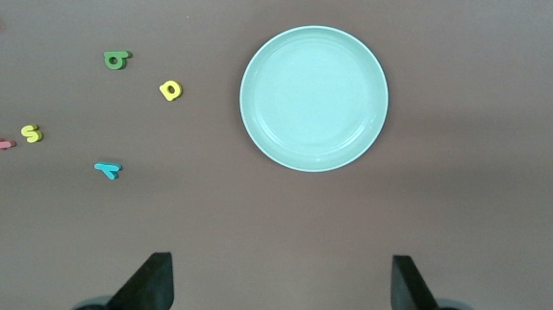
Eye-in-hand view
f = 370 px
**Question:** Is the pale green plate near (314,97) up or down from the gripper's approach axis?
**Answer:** Up.

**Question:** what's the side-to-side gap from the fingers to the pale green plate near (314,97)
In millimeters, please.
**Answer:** 21 mm to the right.

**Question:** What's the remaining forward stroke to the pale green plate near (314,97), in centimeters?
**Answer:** About 36.4 cm.

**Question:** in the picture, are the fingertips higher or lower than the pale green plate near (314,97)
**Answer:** Lower.

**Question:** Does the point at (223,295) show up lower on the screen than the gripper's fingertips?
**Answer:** Yes.

